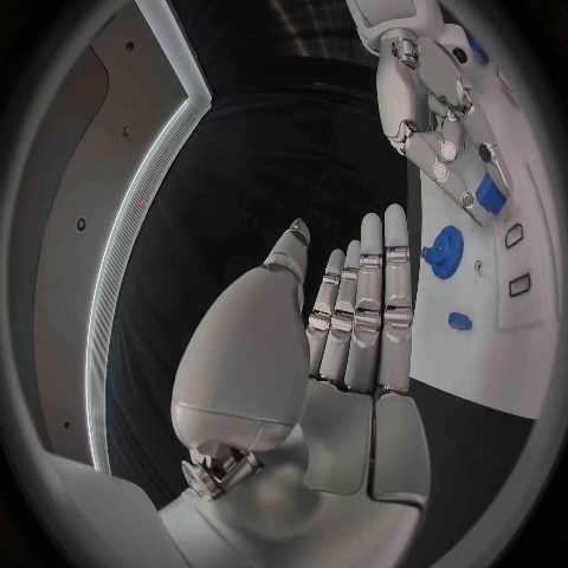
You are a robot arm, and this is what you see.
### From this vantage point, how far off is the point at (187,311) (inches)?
24.4in

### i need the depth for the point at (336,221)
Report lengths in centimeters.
58.7cm

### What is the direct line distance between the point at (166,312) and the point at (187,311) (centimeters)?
14.8cm

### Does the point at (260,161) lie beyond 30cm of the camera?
yep

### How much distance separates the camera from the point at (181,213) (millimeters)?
752mm

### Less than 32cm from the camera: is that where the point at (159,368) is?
nope

